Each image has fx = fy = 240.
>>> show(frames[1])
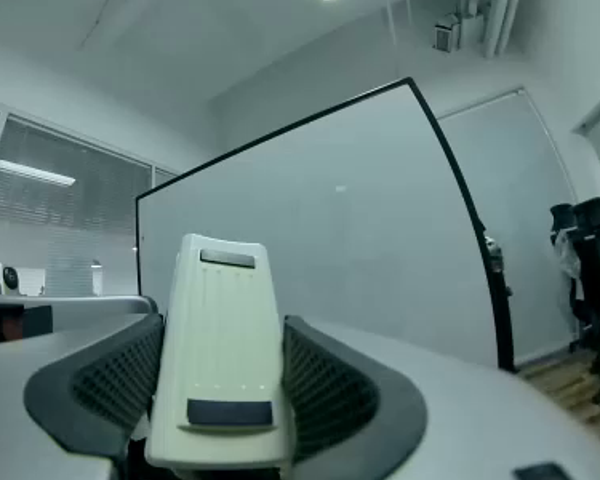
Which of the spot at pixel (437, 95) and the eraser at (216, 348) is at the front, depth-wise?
The eraser at (216, 348) is closest.
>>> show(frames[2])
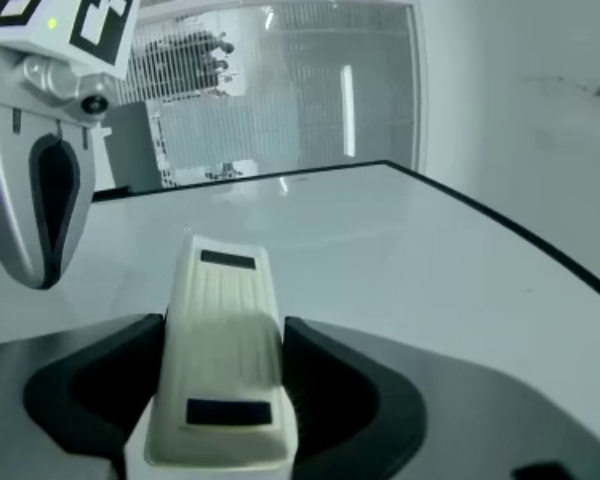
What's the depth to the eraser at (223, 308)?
It's 10.1cm away.
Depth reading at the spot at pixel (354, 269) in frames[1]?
The spot at pixel (354, 269) in frames[1] sits about 66.5cm away.
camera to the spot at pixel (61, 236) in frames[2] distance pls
Around 10.4cm.
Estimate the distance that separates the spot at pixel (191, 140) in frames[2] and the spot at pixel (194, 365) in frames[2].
That's roughly 113.7cm.
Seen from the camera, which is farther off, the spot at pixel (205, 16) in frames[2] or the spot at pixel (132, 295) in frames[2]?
It would be the spot at pixel (205, 16) in frames[2].
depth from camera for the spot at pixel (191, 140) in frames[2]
98.3cm.
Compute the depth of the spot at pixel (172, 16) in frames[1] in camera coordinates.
Close to 147.9cm.
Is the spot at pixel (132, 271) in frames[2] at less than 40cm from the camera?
yes
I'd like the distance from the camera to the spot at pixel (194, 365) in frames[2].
The spot at pixel (194, 365) in frames[2] sits about 8.0cm away.
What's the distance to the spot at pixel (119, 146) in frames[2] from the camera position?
The depth is 88.2cm.
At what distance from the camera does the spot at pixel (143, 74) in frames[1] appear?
About 177.6cm.
